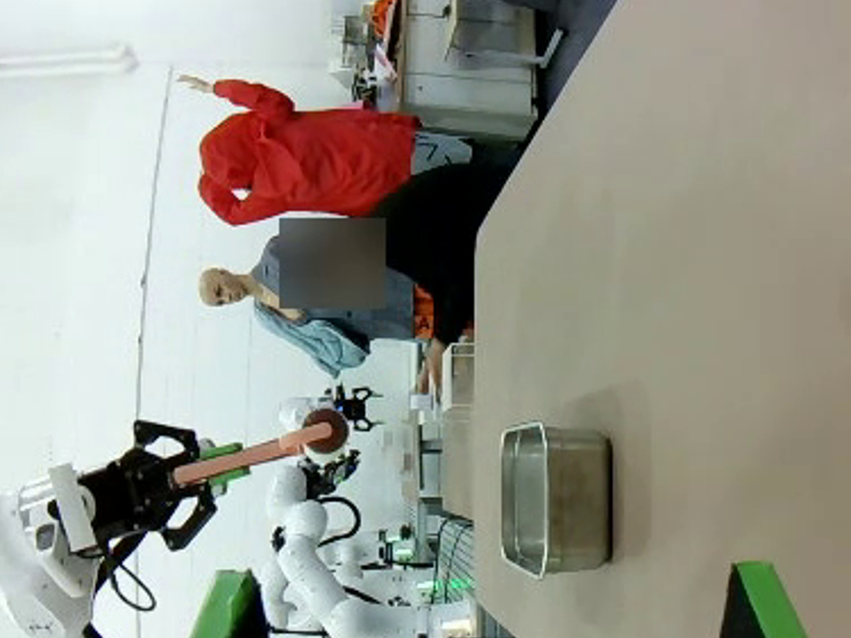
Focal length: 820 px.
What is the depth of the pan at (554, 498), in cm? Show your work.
Physical size ≈ 11.2 cm
Edges: (555, 427), (555, 573)
Apparent size = 573 − 427 = 146 px
Distance = focal length × physical size ÷ apparent size = 820 × 11.2 ÷ 146 = 62.9 cm
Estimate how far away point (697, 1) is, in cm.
49.1
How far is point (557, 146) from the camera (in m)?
0.82
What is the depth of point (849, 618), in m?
0.33
